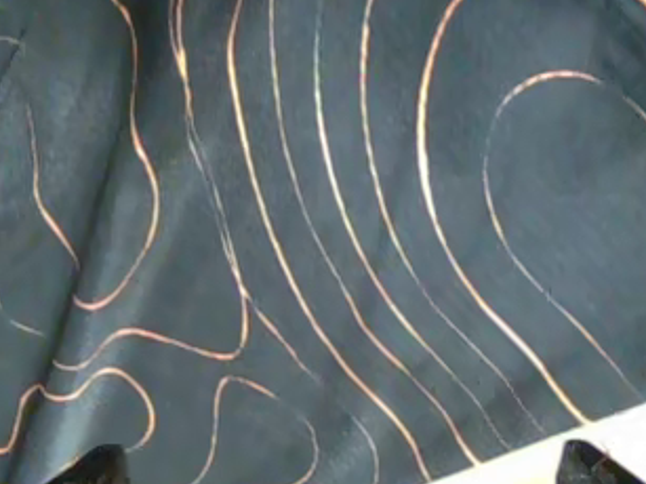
The estimated depth of the point at <560, 85> from the camera is 11 cm.
In this image, the depth of the point at <520, 337> is roughly 14 cm.
Out of the point at <390, 333> and the point at <137, 59>, closest to the camera is the point at <137, 59>.
The camera sees the point at <619, 226> at a depth of 12 cm.
The point at <272, 26> and the point at <560, 85> sit about 5 cm from each other.
Comparing how far the point at <272, 26> and the point at <259, 304> are from the camera, the nearer is the point at <272, 26>.
The straight-line distance between the point at <520, 337> and the point at <390, 333> is 3 cm.
The distance from the point at <619, 226> to the point at <137, 59> is 9 cm.
